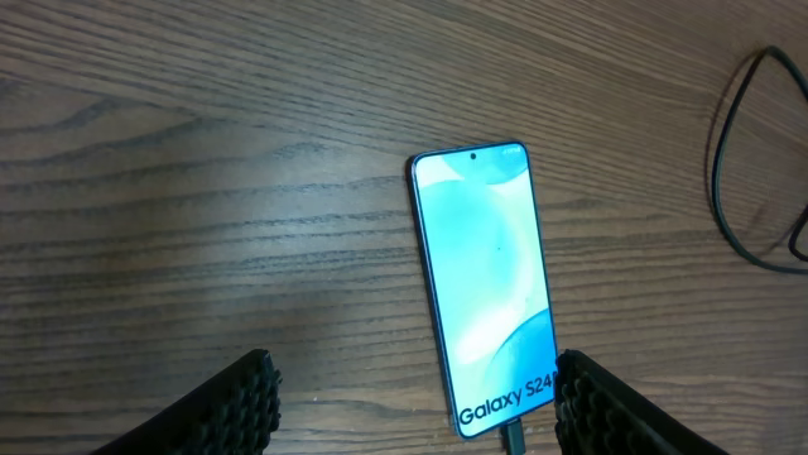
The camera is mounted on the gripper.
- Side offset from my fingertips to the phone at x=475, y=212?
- Right by 3.9 cm
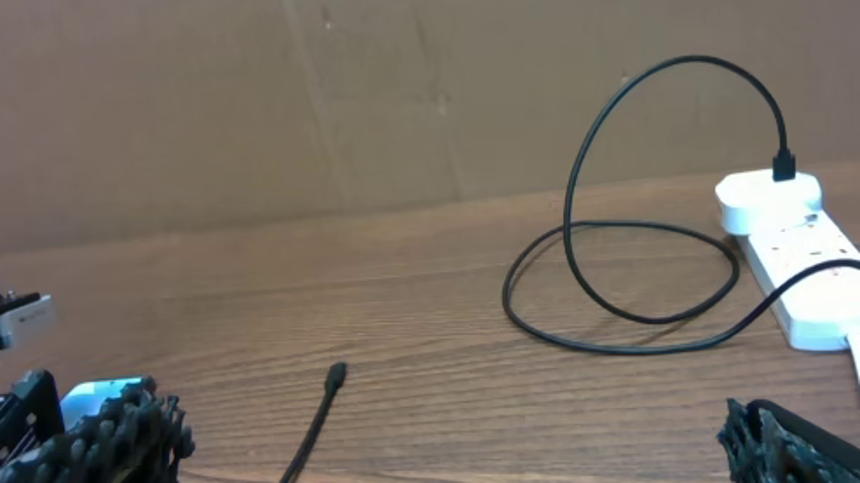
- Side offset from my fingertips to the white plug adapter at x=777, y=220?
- Right by 22.5 cm
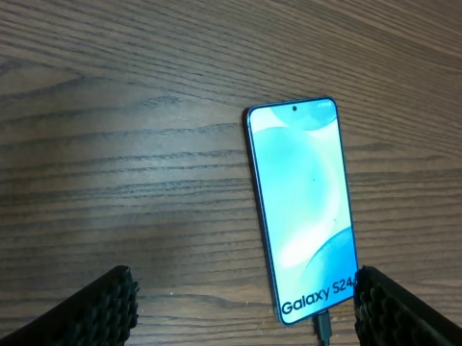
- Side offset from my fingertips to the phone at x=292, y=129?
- Right by 4.0 cm
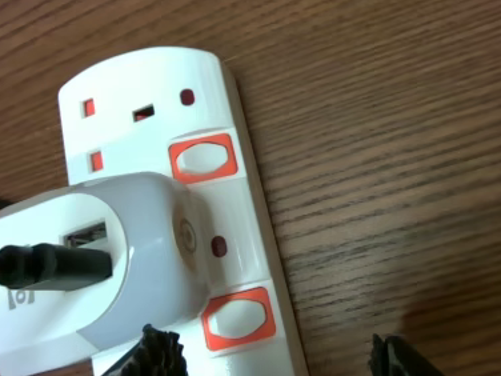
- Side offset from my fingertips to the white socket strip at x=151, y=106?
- Left by 4.9 cm
